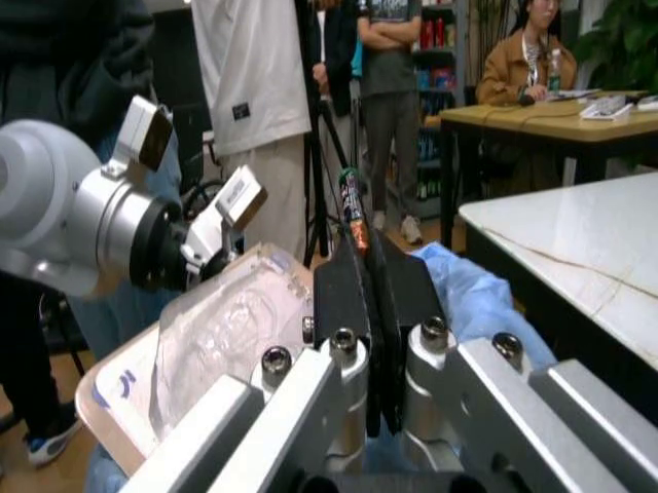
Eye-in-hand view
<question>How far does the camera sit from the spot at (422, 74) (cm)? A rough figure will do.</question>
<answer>267 cm.</answer>
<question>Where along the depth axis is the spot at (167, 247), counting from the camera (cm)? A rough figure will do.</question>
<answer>32 cm.</answer>
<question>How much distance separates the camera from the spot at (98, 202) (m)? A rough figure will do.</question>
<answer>0.30 m.</answer>
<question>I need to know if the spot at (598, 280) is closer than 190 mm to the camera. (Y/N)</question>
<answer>N.</answer>
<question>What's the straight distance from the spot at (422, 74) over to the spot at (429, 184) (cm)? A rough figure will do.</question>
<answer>67 cm.</answer>
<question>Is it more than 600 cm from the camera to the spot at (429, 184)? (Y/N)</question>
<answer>N.</answer>
